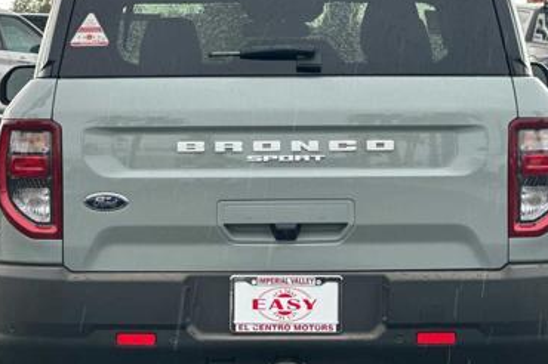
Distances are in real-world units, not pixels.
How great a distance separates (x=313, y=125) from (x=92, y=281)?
807mm

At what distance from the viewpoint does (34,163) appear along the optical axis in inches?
203

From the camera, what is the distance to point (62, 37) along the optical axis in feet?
17.3

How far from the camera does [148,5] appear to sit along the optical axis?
5.40 m

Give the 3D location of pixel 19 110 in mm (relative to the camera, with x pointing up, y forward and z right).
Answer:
(216, 5192, -764)

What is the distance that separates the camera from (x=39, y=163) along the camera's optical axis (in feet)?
16.9

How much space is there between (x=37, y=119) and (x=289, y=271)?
2.88ft

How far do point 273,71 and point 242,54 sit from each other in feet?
0.37

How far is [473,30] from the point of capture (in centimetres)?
530

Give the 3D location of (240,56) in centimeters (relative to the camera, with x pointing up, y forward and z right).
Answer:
(38, 525, -10)

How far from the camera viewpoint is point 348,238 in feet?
16.9

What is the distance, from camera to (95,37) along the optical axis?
5254 millimetres

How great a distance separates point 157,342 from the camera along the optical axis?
513cm

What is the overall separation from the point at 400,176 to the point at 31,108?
1121mm

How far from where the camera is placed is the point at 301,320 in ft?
16.8

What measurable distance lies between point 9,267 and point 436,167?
52.2 inches

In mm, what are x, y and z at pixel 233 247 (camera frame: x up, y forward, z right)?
(-196, 5119, -121)

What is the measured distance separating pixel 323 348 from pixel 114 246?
69 centimetres
